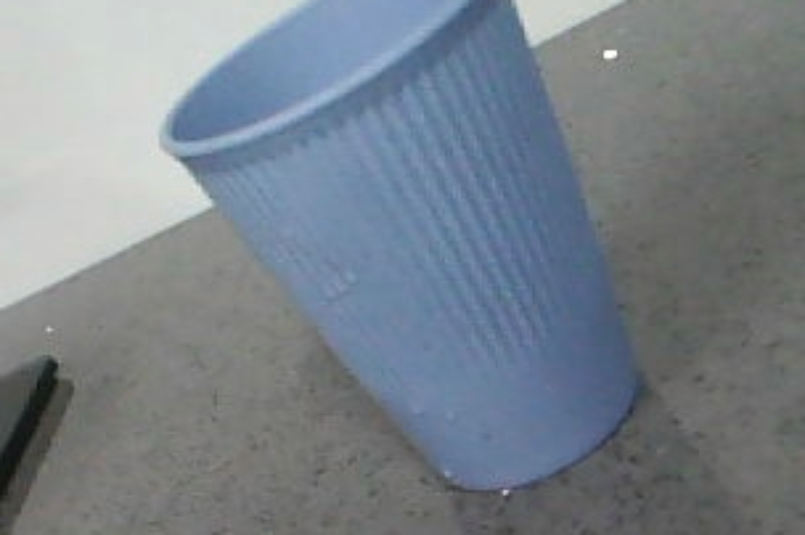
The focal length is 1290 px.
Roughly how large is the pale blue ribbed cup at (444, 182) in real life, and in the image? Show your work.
Physical size ≈ 12.1 cm
Edge pixels: (301, 9), (629, 405)
Size in the image = sqrt((629 - 301)^2 + (405 - 9)^2) = 514 px
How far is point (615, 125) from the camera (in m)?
0.438
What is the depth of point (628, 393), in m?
0.300
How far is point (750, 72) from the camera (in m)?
0.418
